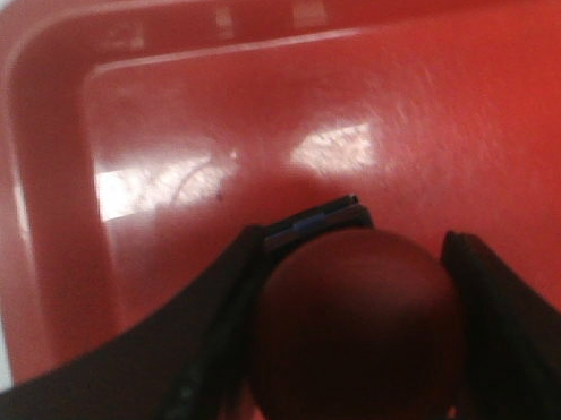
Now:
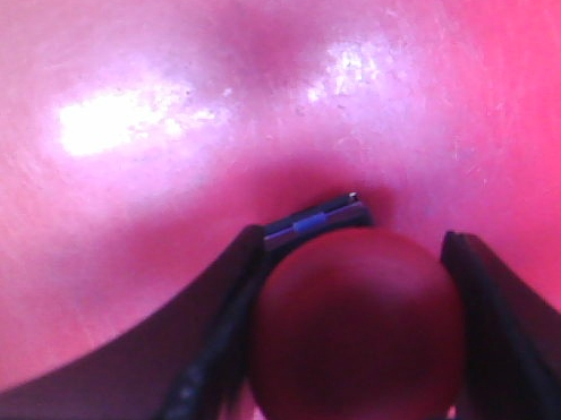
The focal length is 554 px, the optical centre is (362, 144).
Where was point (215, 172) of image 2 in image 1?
hidden
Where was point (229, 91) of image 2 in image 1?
hidden
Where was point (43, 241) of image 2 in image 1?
hidden
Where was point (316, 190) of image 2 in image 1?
hidden
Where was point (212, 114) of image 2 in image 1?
hidden
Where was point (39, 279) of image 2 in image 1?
hidden
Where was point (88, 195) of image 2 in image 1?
hidden
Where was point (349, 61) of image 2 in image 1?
hidden
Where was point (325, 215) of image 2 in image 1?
on the gripper
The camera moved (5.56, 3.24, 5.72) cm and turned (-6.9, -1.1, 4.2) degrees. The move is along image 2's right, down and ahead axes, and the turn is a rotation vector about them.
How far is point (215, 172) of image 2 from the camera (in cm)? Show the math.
Match in image 1: hidden, so can't triangulate
Estimated depth ~ 15.9 cm
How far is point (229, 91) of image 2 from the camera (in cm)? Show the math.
Match in image 1: hidden, so can't triangulate
Estimated depth ~ 15.7 cm
